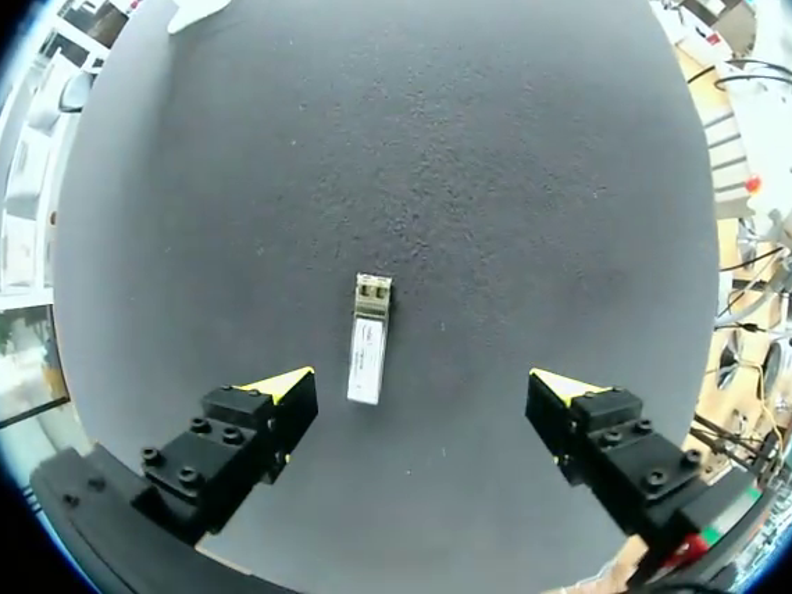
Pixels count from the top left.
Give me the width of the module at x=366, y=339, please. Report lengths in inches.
About 0.6 in.
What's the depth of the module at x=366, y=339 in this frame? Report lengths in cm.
Somewhere near 11.5 cm.
